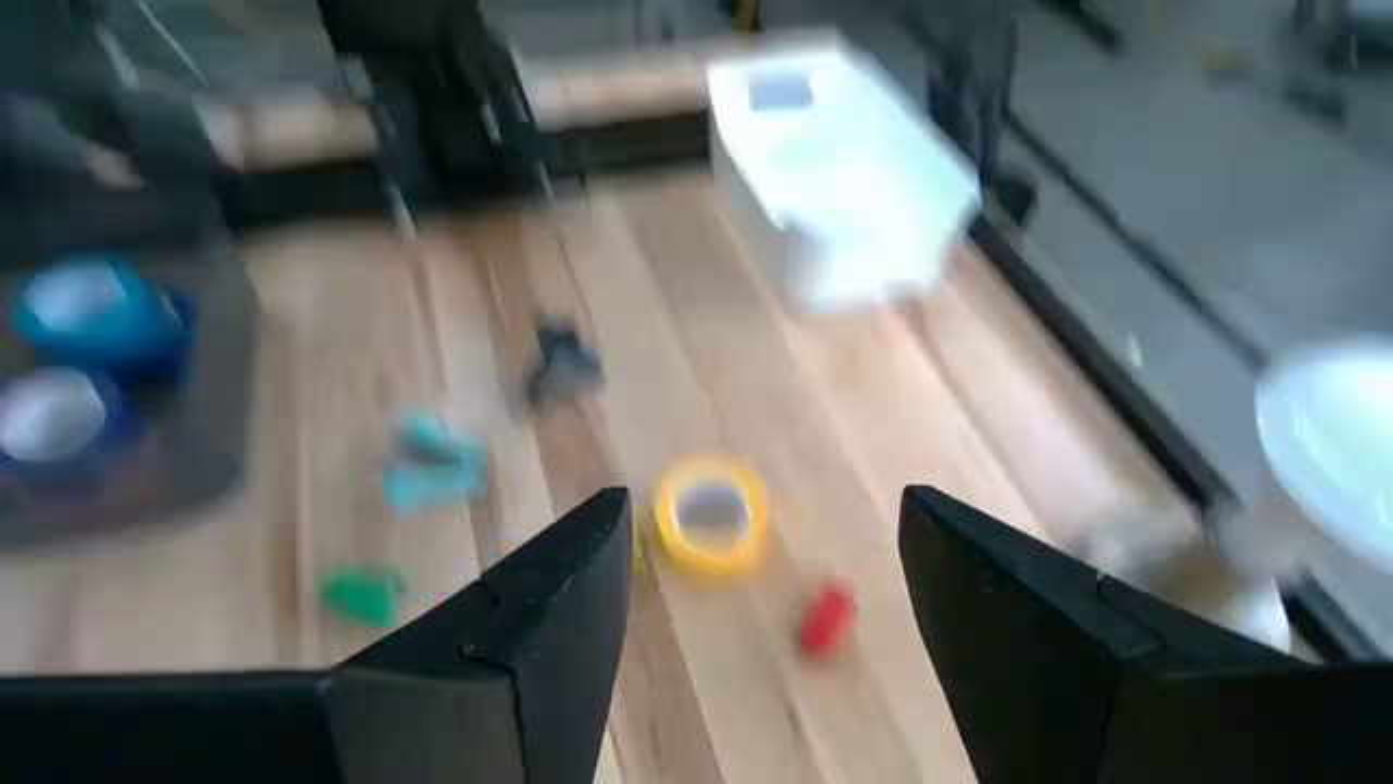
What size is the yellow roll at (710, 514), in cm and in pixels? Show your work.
Actual size: about 6.4 cm
Edge pixels: (710, 458), (710, 576)
Apparent size = 576 - 458 = 118 px
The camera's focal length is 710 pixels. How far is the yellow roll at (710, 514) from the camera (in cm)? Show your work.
Depth = focal length * actual size / apparent size = 710 * 6.4 / 118 = 38.5 cm
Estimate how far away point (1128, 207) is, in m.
2.006
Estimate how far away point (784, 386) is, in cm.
45.7
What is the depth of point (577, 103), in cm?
63.4
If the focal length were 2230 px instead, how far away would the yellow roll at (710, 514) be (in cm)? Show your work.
Depth = focal length * actual size / apparent size = 2230 * 6.4 / 118 = 120.9 cm
